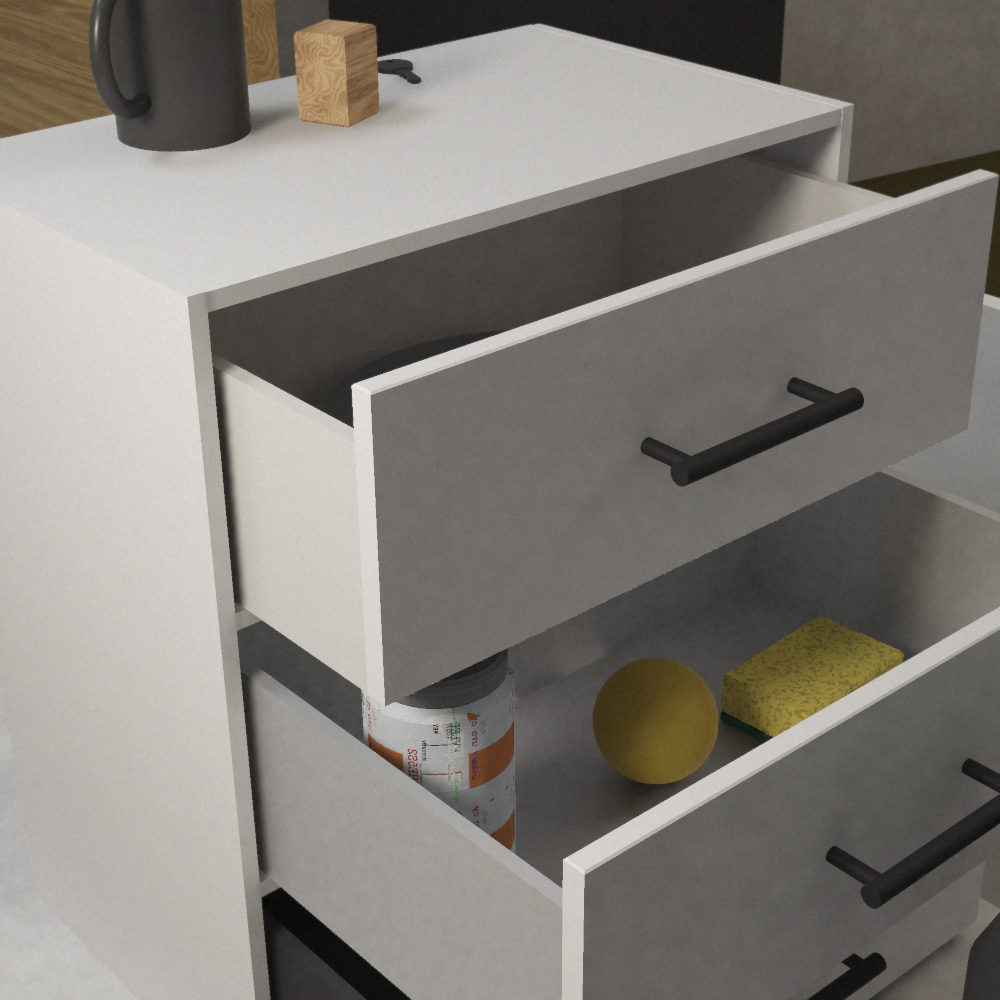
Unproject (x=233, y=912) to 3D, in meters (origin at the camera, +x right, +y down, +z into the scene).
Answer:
(-0.135, 0.209, 0.913)

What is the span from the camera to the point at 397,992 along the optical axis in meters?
1.049

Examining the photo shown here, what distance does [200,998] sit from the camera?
3.234ft

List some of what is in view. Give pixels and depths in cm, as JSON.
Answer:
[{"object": "block", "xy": [337, 72], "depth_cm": 95.1}, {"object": "key", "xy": [399, 69], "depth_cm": 106.0}]

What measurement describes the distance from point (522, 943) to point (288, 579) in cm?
18.6

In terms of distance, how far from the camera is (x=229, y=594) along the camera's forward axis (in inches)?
32.27

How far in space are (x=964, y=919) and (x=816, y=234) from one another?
0.470 metres

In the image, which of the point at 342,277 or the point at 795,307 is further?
the point at 342,277

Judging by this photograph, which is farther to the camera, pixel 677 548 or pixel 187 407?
pixel 677 548

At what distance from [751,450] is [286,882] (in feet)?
1.034

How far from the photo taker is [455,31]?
3.404 m

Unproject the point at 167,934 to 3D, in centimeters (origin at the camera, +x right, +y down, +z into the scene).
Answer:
(-18.3, 23.9, 99.3)

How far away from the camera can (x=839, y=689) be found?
986 mm

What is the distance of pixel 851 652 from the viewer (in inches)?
40.12

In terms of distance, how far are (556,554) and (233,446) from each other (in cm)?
14.9

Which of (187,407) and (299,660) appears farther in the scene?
(299,660)

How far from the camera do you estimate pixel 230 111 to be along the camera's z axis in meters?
0.934

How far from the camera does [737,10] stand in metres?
3.455
